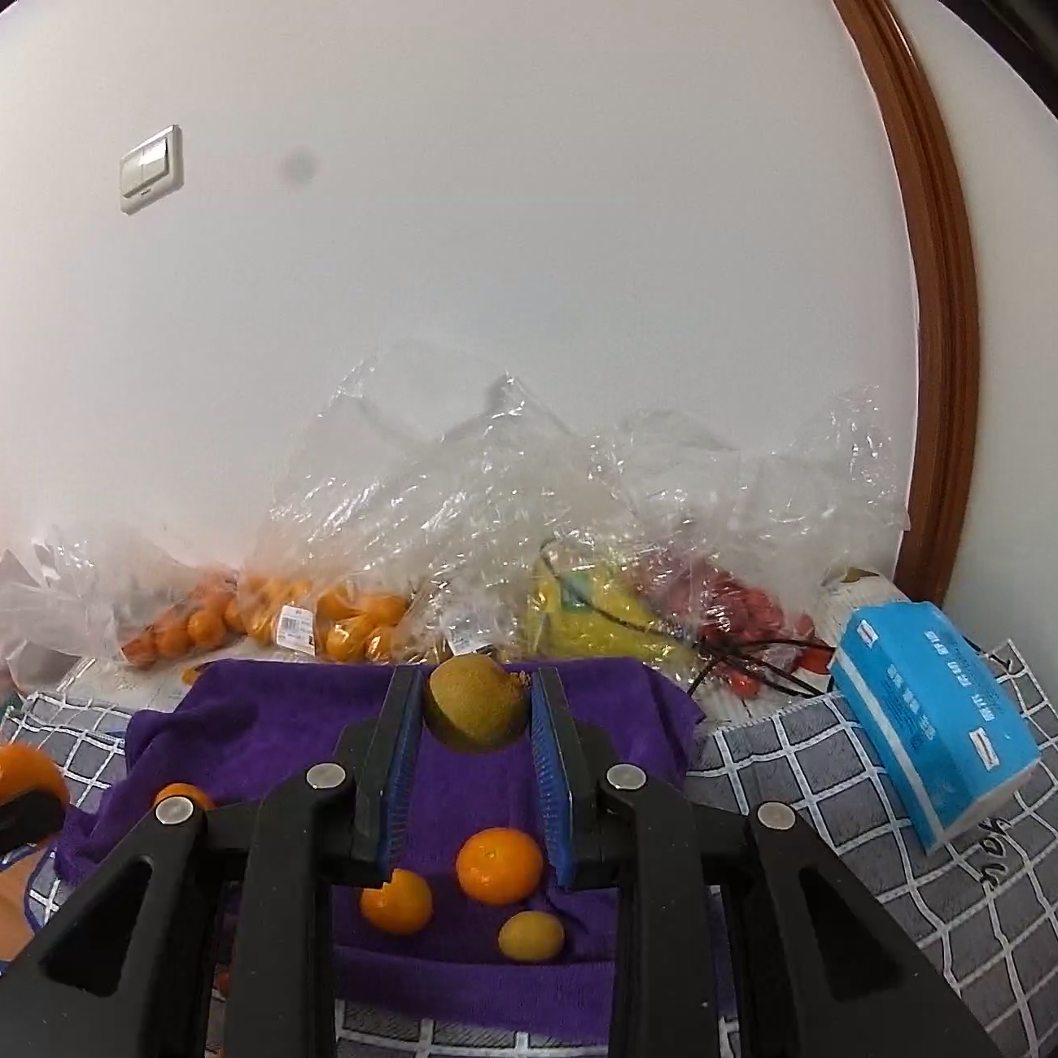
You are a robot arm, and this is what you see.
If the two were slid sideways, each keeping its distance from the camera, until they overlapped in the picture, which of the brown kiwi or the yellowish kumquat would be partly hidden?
the yellowish kumquat
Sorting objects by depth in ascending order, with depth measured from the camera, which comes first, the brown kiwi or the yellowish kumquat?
the brown kiwi
